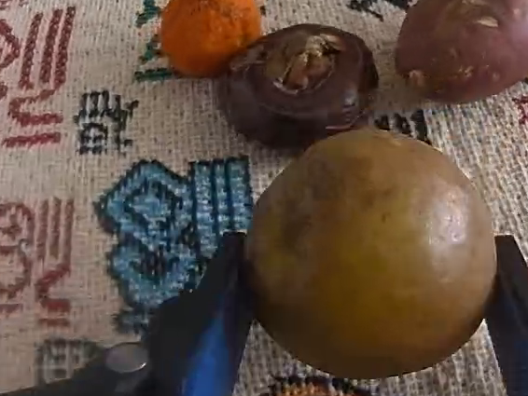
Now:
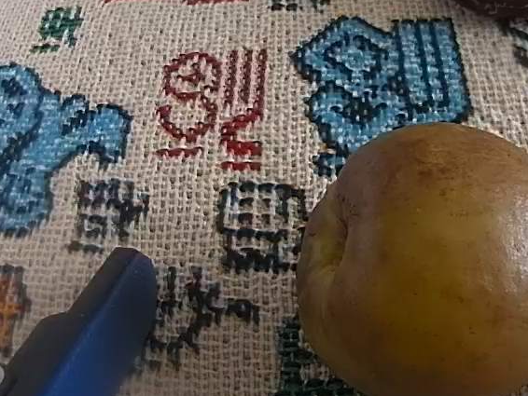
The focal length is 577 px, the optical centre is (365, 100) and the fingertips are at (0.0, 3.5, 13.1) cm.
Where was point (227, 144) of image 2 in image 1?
[41, 301]
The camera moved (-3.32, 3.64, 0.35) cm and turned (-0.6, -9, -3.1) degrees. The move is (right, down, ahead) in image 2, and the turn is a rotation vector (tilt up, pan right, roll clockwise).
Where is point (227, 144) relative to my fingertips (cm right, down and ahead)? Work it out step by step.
Same point in image 1: (41, 301)
Lens distortion: too large to triangulate
Depth by eye ~ 13.6 cm
Right of the camera = (x - centre x) * depth / focal length = (227 - 365) * 13.6 / 577 = -3.3 cm
Down from the camera = (y - centre y) * depth / focal length = (144 - 100) * 13.6 / 577 = 1.0 cm
Offset = (right, down, depth) - fingertips = (-3.3, 1.0, 13.6) - (0.0, 3.5, 13.1) = (-3.3, -2.5, 0.5) cm
Between the fingers? no
